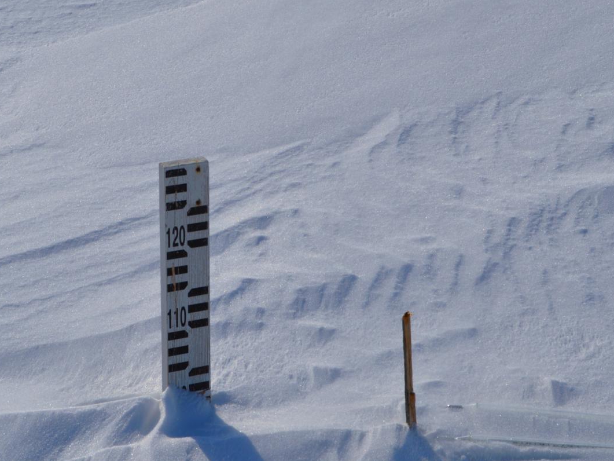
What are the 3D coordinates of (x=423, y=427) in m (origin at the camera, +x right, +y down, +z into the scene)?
(0.37, 0.63, 2.93)

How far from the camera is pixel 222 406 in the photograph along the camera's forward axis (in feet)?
10.1

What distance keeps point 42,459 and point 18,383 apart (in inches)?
22.0

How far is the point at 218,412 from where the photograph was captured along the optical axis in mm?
3032

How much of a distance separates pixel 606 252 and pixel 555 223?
0.28 m

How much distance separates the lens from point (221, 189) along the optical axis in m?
4.65

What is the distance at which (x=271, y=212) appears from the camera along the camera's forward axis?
4358mm

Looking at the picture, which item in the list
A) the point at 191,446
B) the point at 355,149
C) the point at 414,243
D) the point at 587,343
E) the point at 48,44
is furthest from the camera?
the point at 48,44

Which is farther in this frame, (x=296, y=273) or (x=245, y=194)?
(x=245, y=194)

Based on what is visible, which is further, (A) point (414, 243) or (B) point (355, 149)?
(B) point (355, 149)

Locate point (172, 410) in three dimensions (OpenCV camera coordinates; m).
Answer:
(-0.44, 0.59, 2.93)

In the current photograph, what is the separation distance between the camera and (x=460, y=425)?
9.69 feet

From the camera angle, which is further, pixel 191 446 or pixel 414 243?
pixel 414 243

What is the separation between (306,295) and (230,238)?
24.5 inches

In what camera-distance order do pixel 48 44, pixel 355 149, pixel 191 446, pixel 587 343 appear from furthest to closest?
1. pixel 48 44
2. pixel 355 149
3. pixel 587 343
4. pixel 191 446

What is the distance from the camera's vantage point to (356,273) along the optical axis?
3844 mm

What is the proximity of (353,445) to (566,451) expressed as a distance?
66cm

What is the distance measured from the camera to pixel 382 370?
329cm

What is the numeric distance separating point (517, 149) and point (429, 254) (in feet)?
3.56

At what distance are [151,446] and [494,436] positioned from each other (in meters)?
1.08

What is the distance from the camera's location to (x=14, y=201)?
4650 millimetres

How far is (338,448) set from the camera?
2.83m

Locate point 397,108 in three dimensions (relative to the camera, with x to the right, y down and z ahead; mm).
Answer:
(512, -688, 5221)
